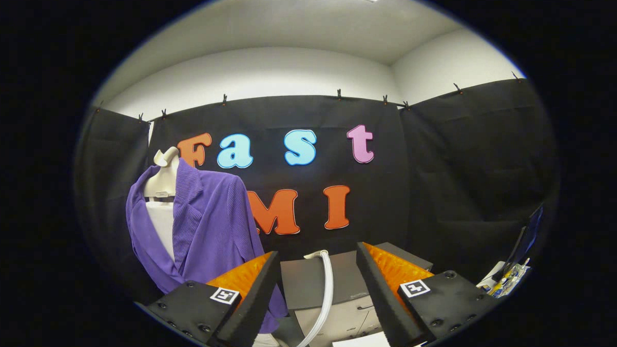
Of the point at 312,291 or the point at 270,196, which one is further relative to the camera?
the point at 270,196

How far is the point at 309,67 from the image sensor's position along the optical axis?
1424 mm

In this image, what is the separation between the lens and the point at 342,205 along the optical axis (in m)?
1.02

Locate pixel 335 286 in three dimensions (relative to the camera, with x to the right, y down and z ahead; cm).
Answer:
(8.4, 41.9, 42.2)

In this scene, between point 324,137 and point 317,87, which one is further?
point 317,87

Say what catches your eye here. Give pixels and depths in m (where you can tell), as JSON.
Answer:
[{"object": "dark box", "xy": [313, 280], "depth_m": 0.470}, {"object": "white sheet", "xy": [359, 346]}, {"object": "purple ribbed jacket", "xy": [205, 224], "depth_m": 0.297}, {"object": "white mannequin torso", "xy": [162, 182]}, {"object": "white steamer hose", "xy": [326, 295], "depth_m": 0.346}, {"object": "grey cabinet-like box", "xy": [344, 322]}]

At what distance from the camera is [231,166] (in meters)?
0.92

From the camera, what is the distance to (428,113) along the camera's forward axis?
97.5 cm

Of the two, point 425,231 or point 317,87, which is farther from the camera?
point 317,87

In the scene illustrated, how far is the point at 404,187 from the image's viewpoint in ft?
3.63

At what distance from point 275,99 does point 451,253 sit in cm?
175.8

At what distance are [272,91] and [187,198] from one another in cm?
129.2

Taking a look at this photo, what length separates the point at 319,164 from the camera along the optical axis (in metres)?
1.01

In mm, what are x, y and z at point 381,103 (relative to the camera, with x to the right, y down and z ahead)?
(580, -667, 1167)

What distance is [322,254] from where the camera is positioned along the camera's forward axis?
56.9 cm

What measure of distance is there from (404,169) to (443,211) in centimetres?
47.2

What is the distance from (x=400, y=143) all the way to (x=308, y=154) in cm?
73.4

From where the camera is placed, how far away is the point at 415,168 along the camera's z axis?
1.11m
